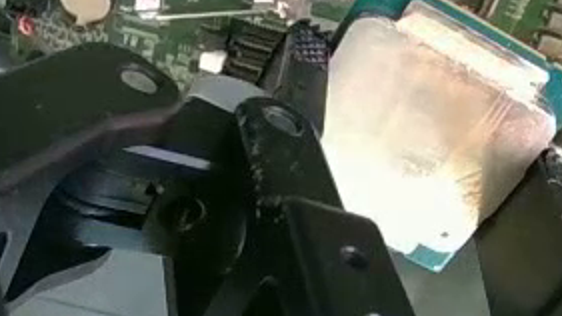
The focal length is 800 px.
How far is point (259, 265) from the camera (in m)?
0.090
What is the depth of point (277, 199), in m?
0.093
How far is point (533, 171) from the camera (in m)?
0.147
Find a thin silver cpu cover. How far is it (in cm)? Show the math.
Pixel: (439, 119)
Endpoints: (330, 80), (512, 185)
Span in pixels = sqrt((512 - 330)**2 + (185 - 80)**2) = 210 px
True span ~ 4.0 cm
Depth = focal length * true span / span in pixels = 800 * 4.0 / 210 = 15.2 cm
